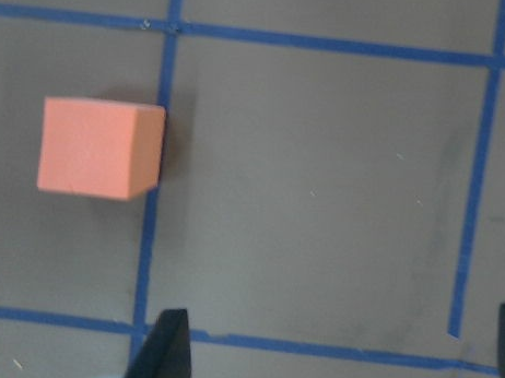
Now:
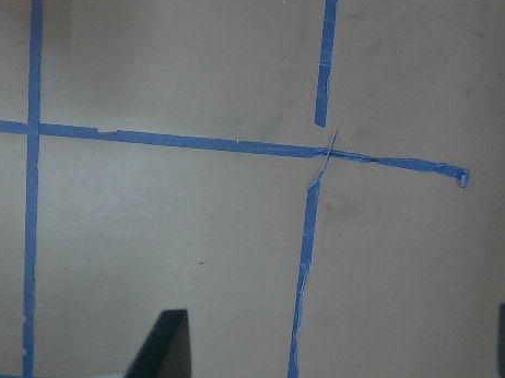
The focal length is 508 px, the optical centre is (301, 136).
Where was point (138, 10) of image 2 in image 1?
[260, 208]
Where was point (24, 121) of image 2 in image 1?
[129, 322]
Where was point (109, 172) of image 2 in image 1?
out of view
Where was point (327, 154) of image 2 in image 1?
[460, 367]
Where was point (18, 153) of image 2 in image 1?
[120, 354]
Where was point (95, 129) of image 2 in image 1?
[205, 332]
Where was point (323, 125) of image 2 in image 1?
[456, 335]
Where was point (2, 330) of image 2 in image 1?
out of view
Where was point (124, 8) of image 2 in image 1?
[244, 205]
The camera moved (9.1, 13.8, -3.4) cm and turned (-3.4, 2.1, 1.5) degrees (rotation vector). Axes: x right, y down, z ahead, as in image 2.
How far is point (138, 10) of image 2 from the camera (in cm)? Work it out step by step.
Match in image 1: (260, 208)
Lens distortion: small
Corrected for the turn = (260, 208) rotated by (3.4, -2.1, -1.5) degrees = (243, 179)
Shift in y = 179 - 10 = 169 px
Pixels from centre = 179 - 136 = 43 px
Depth = (focal length * move down - pixels from centre * move ahead) / shift = (508 * 13.8 - 43 * (-3.4)) / 169 = (7010.4 - (-146.2)) / 169 = 7156.6 / 169 = 42.3 cm
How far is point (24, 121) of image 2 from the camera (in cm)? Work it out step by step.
Match in image 1: (129, 322)
Lens distortion: small
Corrected for the turn = (129, 322) rotated by (3.4, -2.1, -1.5) degrees = (116, 295)
Shift in y = 295 - 121 = 174 px
Pixels from centre = 295 - 136 = 159 px
Depth = (focal length * move down - pixels from centre * move ahead) / shift = (508 * 13.8 - 159 * (-3.4)) / 174 = (7010.4 - (-540.6)) / 174 = 7551 / 174 = 43.4 cm
